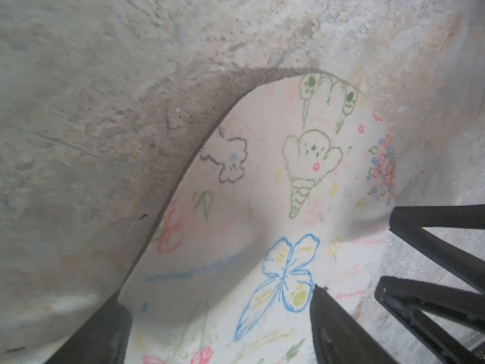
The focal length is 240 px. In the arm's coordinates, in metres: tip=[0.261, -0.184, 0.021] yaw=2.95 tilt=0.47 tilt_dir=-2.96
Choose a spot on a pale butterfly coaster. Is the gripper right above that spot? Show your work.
Pale butterfly coaster: at (281, 205)
Going straight down, the gripper lands at: (213, 267)
Offset right in the picture ≈ 0.034 m
Offset up in the picture ≈ 0.021 m
Picture right, in the arm's axes = (cos(yaw), sin(yaw)) = (cos(2.95), sin(2.95)) = (-0.982, 0.190)
Picture up, in the arm's axes = (-sin(yaw), cos(yaw)) = (-0.190, -0.982)
Move = offset right × picture right + offset up × picture up = 0.034 × (-0.982, 0.190) + 0.021 × (-0.190, -0.982) = (-0.037, -0.014) m
Target = tip + move = (0.261, -0.184) + (-0.037, -0.014) = (0.224, -0.198) m
Length of the move = √((-0.037)² + (-0.014)²) = 0.040 m
Lined up (within 0.02 m)? 0.040 ≥ 0.02, so no
